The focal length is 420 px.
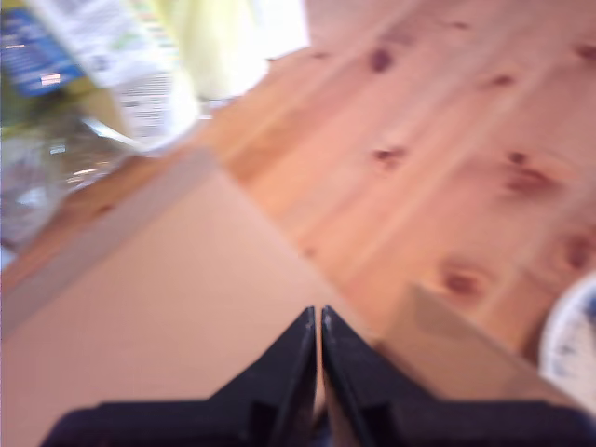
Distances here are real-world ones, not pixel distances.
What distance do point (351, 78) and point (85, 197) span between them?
0.331 meters

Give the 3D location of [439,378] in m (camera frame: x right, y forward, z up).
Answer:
(0.076, 0.240, -0.085)

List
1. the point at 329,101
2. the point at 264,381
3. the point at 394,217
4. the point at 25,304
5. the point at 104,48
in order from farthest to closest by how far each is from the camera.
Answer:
the point at 329,101 > the point at 394,217 > the point at 104,48 > the point at 25,304 > the point at 264,381

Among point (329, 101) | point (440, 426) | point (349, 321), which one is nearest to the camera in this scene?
point (440, 426)

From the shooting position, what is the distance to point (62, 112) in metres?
0.394

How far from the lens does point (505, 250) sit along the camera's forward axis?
1.226 feet

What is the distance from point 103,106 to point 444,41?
1.295 ft

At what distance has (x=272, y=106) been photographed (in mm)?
495

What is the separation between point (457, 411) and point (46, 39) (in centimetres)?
38.4

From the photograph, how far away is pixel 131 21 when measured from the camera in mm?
346

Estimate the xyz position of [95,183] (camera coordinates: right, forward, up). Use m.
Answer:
(-0.231, 0.467, 0.049)

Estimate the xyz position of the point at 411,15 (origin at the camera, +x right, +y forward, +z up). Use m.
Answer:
(0.137, 0.545, 0.275)

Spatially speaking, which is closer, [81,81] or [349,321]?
[349,321]

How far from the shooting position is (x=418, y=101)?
0.471 m

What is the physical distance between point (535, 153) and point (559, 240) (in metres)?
0.098

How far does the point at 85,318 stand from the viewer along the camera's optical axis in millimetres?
222

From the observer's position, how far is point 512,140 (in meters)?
0.431

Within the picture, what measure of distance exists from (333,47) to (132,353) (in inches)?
17.52

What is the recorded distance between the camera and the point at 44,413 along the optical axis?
0.692ft

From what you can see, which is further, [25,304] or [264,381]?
[25,304]

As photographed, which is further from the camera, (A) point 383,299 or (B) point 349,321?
(A) point 383,299

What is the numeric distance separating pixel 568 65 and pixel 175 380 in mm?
512

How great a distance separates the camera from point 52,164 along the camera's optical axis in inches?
16.34
